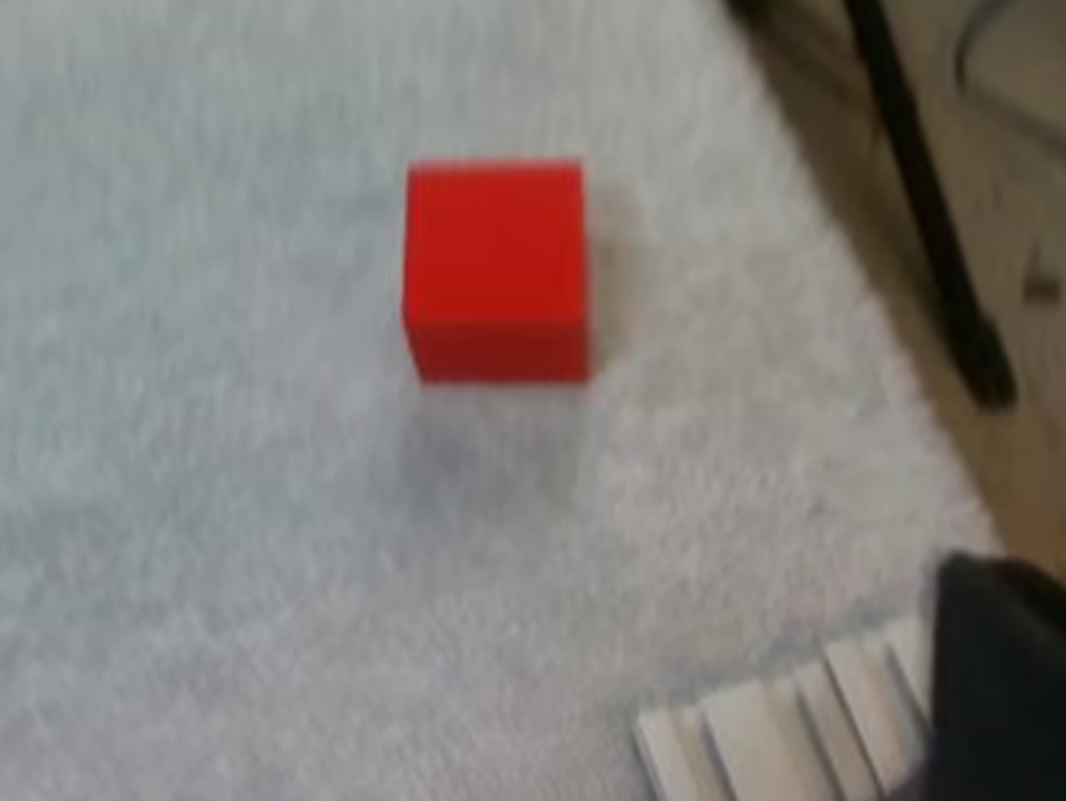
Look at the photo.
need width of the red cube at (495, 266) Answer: 3.2 cm
